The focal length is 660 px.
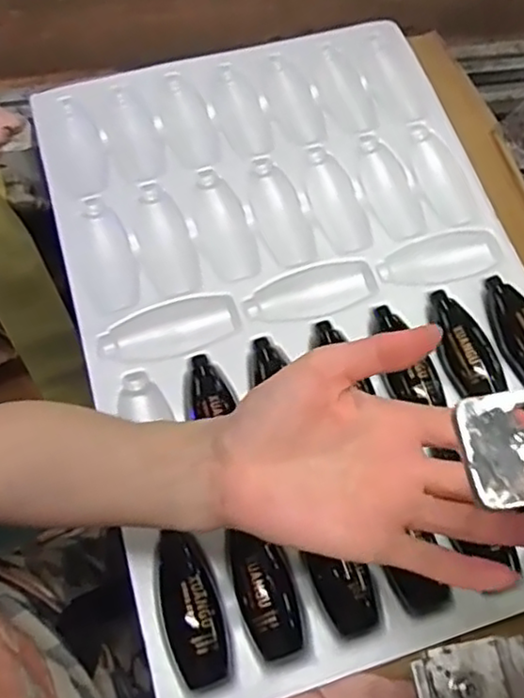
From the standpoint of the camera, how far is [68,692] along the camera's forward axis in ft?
1.186

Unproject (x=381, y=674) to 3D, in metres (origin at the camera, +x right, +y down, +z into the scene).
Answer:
(0.078, 0.213, 0.431)

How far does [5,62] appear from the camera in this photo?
76.1 cm

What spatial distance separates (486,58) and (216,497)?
0.675 m

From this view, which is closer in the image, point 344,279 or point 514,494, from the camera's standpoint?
point 514,494

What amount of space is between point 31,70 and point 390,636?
0.690 meters

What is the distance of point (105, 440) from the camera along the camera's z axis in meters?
0.348

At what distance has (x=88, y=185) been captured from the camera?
58.5 cm

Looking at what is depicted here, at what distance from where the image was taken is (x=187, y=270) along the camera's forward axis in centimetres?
54.4

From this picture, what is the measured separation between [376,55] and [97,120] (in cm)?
28.2

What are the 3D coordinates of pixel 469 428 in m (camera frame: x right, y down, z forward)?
(0.058, 0.022, 0.181)

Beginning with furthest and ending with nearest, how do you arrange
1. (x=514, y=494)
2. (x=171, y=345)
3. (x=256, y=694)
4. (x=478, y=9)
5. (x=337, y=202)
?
(x=478, y=9), (x=337, y=202), (x=171, y=345), (x=256, y=694), (x=514, y=494)

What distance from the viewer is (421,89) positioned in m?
0.635

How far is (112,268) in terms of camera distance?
55.9cm

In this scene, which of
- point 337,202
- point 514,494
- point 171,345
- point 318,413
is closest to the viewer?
point 514,494

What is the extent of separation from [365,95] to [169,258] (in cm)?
25.5

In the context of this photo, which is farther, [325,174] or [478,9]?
[478,9]

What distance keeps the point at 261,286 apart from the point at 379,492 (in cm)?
29.2

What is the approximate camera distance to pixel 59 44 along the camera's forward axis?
76.8 cm

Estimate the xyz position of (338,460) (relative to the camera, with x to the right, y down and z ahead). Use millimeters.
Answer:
(33, 48, 286)

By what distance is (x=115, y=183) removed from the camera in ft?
1.917

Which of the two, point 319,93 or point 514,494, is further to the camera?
point 319,93

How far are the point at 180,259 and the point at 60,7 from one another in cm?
45.3
